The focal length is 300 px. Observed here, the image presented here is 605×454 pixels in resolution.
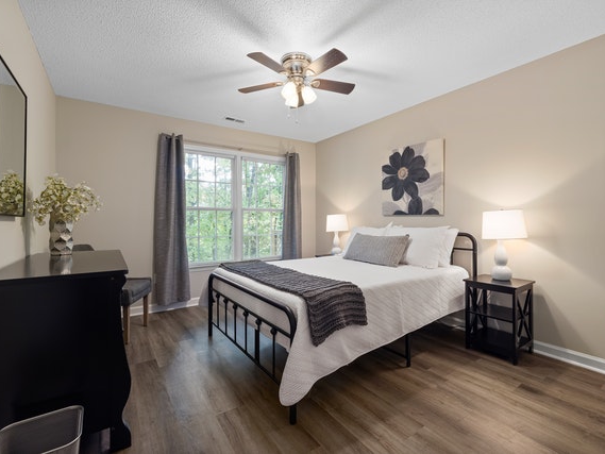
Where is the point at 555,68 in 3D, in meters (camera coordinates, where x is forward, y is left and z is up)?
(2.45, -2.10, 1.31)

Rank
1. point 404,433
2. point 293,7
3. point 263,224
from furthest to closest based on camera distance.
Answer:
point 263,224 > point 293,7 > point 404,433

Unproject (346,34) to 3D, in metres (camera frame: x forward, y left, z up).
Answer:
(2.22, -0.32, 1.42)

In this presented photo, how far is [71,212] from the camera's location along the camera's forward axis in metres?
2.12

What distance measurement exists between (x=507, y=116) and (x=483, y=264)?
1415 millimetres

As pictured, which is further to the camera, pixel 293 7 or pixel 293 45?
pixel 293 45

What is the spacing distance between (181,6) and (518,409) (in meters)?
3.29

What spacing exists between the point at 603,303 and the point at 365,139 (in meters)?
3.07

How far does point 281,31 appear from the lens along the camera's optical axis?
2.19 m

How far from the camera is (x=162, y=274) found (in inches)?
150

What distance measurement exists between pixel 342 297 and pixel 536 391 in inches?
57.8

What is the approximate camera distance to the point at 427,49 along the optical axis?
2.39 meters

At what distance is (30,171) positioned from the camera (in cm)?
224

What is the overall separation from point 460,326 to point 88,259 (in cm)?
334

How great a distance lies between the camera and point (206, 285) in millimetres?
3045

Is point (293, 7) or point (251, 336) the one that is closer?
point (293, 7)

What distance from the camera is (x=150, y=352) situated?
2.69m

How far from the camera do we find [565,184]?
2.41 metres

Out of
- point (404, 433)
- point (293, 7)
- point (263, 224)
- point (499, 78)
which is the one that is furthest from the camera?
point (263, 224)

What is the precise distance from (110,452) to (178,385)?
24.5 inches

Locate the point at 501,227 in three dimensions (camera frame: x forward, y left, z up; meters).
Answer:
(2.47, -1.66, 0.00)

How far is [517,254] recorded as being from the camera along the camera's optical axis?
2.71 m

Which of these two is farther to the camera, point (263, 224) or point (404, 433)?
point (263, 224)
